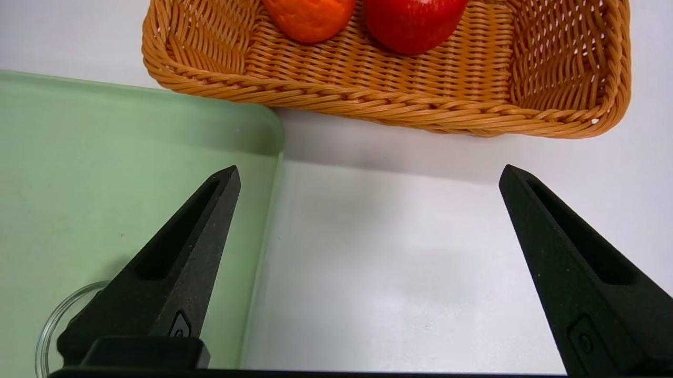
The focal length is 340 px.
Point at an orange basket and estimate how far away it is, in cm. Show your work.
Pixel: (367, 99)
Opposite edges: (147, 69), (631, 69)
Apparent size = 631 - 147 = 484 px
Real size: about 28.5 cm
Distance = focal length * real size / apparent size = 340 * 28.5 / 484 = 20.0 cm
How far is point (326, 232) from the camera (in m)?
0.271
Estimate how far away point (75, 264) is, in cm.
26.2
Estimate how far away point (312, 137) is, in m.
0.294
